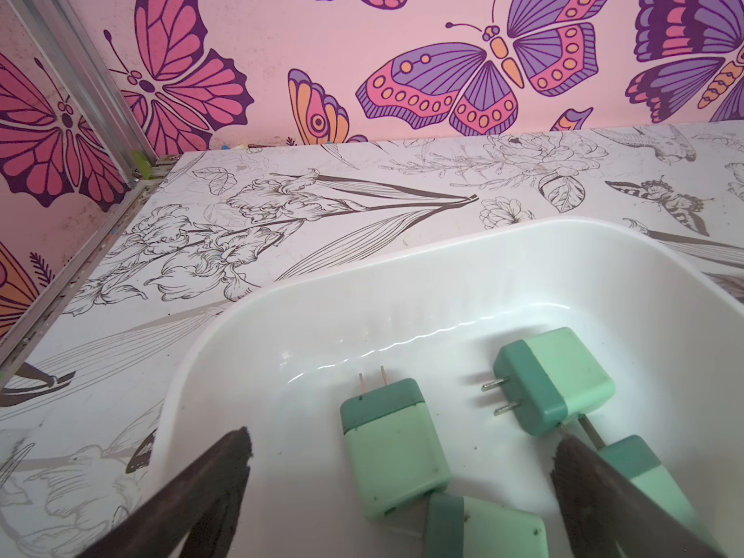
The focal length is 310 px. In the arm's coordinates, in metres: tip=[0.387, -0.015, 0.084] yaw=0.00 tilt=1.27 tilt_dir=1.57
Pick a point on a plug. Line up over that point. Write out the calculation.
Plug: at (400, 466)
Spot straight below the gripper: (405, 496)
Gap right in the picture: about -0.003 m
Gap up in the picture: about 0.011 m
Picture right, in the arm's axes = (cos(yaw), sin(yaw)) = (cos(0.00), sin(0.00)) = (1.000, 0.000)
Picture up, in the arm's axes = (-sin(yaw), cos(yaw)) = (0.000, 1.000)
Move = gap right * picture right + gap up * picture up = -0.003 * (1.000, 0.000) + 0.011 * (0.000, 1.000) = (-0.003, 0.011) m
Goal = tip + move = (0.387, -0.015) + (-0.003, 0.011) = (0.384, -0.004) m
Distance to move = sqrt((-0.003)^2 + 0.011^2) = 0.011 m
Lined up before moving (within 0.02 m)? 0.011 < 0.02, so yes
